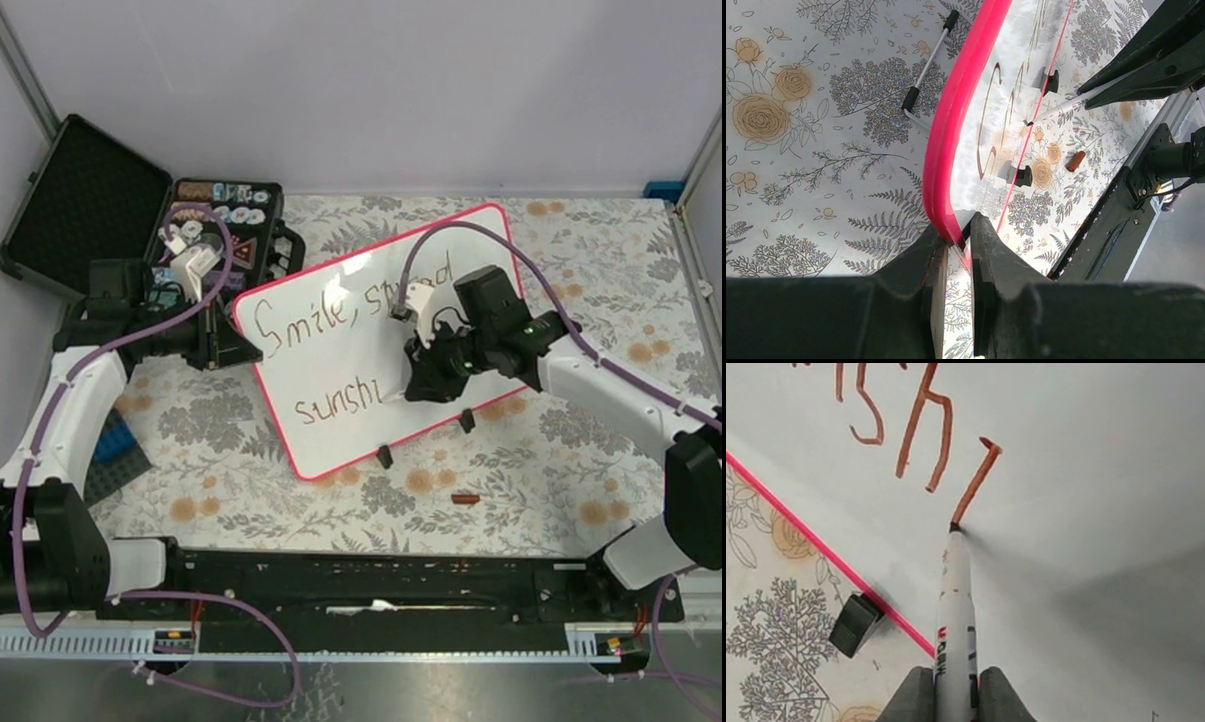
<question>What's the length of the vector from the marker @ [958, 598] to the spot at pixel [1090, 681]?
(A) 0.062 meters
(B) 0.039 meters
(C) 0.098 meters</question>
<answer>A</answer>
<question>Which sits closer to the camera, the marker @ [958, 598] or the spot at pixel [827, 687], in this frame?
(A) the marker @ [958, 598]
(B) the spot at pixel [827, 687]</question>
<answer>A</answer>
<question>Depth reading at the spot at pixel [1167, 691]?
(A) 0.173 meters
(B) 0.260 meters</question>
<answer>A</answer>
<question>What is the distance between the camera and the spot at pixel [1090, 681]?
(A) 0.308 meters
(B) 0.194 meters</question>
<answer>B</answer>
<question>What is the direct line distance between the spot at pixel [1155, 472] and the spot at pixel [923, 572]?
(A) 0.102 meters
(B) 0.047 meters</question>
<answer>A</answer>
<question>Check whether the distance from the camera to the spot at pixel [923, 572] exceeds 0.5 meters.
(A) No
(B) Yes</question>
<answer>A</answer>
